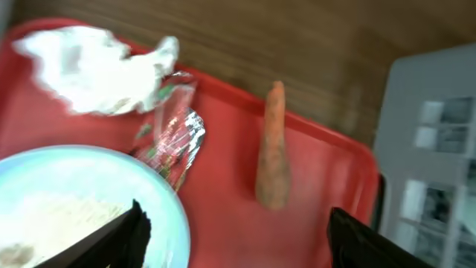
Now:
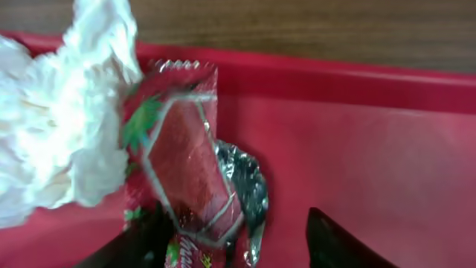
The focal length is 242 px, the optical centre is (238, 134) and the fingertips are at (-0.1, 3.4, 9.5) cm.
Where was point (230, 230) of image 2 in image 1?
[182, 147]
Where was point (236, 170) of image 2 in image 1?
[193, 121]
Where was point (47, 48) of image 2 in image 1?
[140, 52]
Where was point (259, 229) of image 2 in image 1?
[196, 149]
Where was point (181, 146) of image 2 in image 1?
[177, 104]
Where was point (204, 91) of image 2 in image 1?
[190, 86]
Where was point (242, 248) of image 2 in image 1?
[187, 157]
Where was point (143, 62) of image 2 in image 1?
[174, 69]
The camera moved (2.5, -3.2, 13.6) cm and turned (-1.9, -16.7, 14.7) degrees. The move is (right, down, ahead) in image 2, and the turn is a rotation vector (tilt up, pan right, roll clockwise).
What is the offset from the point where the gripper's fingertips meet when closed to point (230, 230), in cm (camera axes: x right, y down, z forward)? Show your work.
Match in image 1: (182, 147)
Lens distortion: small
With the camera's turn undone = (182, 147) rotated by (1.9, 16.7, -14.7) degrees = (257, 143)
Shift in y = 143 - 230 = -87 px
Pixels from centre = 143 - 134 = 9 px
Depth = (focal length · move down - pixels from centre · move ahead) / shift = (242 · (-3.2) - 9 · 13.6) / (-87) = (-774.4 - 122.4) / (-87) = -896.8 / (-87) = 10.3 cm
Right of the camera = (x - centre x) · depth / focal length = (230 - 238) · 10.3 / 242 = -0.3 cm
Down from the camera = (y - centre y) · depth / focal length = (230 - 134) · 10.3 / 242 = 4.1 cm
Offset = (right, down, depth) - fingertips = (-0.3, 4.1, 10.3) - (-0.1, 3.4, 9.5) = (-0.2, 0.7, 0.8) cm
Between the fingers? yes
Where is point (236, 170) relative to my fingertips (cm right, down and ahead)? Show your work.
Match in image 1: (193, 121)
Lens distortion: small
With the camera's turn undone = (193, 121) rotated by (1.9, 16.7, -14.7) degrees = (261, 116)
Shift in y = 116 - 170 = -54 px
Pixels from centre = 116 - 134 = -18 px
Depth = (focal length · move down - pixels from centre · move ahead) / shift = (242 · (-3.2) - (-18) · 13.6) / (-54) = (-774.4 - (-244.8)) / (-54) = -529.6 / (-54) = 9.8 cm
Right of the camera = (x - centre x) · depth / focal length = (236 - 238) · 9.8 / 242 = -0.1 cm
Down from the camera = (y - centre y) · depth / focal length = (170 - 134) · 9.8 / 242 = 1.5 cm
Offset = (right, down, depth) - fingertips = (-0.1, 1.5, 9.8) - (-0.1, 3.4, 9.5) = (0.0, -1.9, 0.3) cm
Between the fingers? maybe
